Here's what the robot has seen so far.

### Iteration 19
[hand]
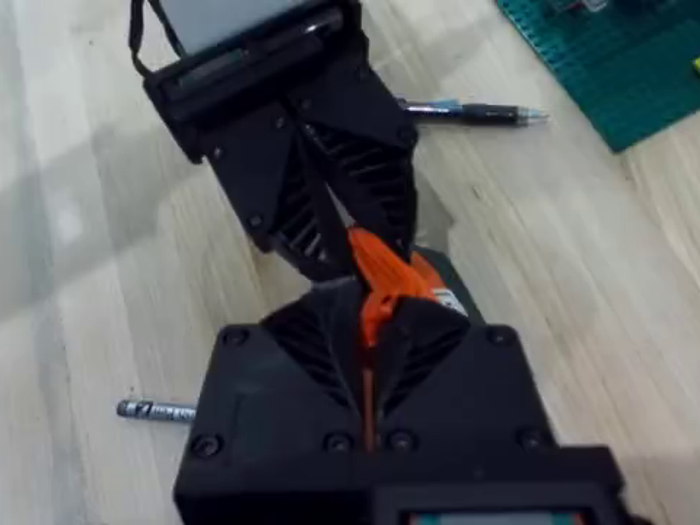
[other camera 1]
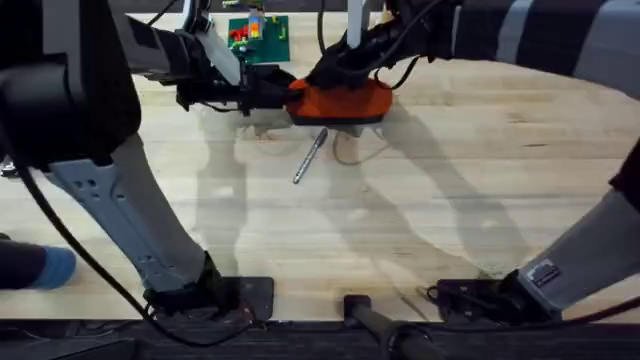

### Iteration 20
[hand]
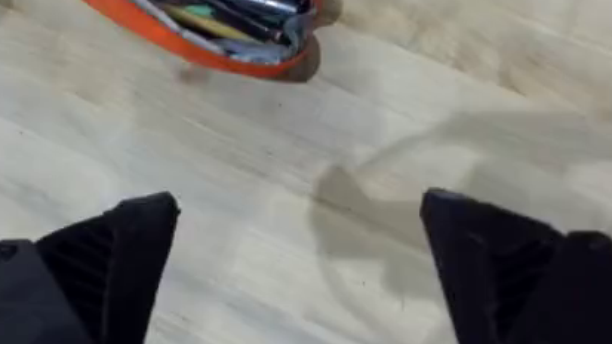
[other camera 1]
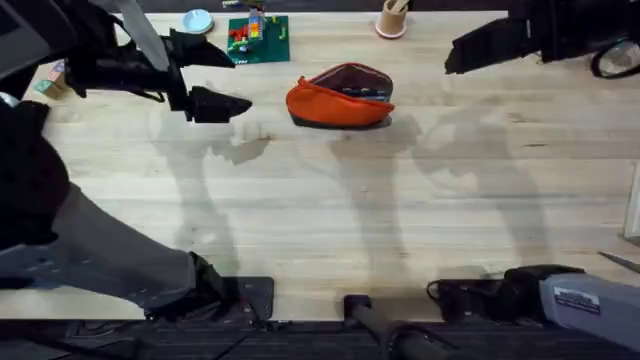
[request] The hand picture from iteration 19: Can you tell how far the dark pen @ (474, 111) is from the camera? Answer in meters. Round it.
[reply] It's about 0.33 meters away.
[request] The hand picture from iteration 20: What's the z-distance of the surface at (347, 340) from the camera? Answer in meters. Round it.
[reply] It's 0.43 meters away.
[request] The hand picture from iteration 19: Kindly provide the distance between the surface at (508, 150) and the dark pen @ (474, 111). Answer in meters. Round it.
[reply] About 0.03 meters.
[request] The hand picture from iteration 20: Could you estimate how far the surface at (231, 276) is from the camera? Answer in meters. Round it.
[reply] I'd estimate 0.45 meters.
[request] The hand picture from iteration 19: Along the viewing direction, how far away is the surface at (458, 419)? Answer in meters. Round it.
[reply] About 0.12 meters.
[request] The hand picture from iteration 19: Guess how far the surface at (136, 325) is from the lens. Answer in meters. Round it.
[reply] Close to 0.35 meters.
